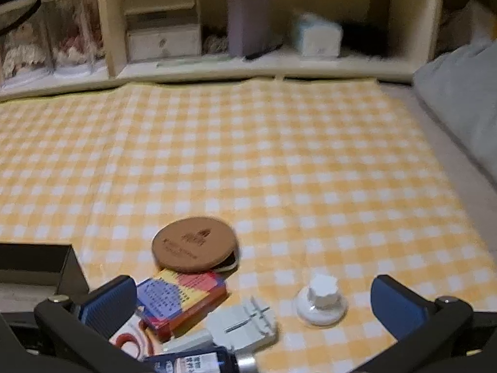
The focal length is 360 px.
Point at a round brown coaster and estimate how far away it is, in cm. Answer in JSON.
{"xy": [194, 243], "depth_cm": 39.7}
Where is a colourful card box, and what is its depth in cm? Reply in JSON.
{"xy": [181, 297], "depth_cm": 34.0}
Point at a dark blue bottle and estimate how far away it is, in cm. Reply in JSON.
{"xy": [200, 363], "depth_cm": 25.6}
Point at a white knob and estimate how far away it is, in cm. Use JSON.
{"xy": [321, 304], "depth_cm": 33.1}
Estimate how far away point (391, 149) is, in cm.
55.6
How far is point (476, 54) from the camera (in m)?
0.61
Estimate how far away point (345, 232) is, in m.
0.43
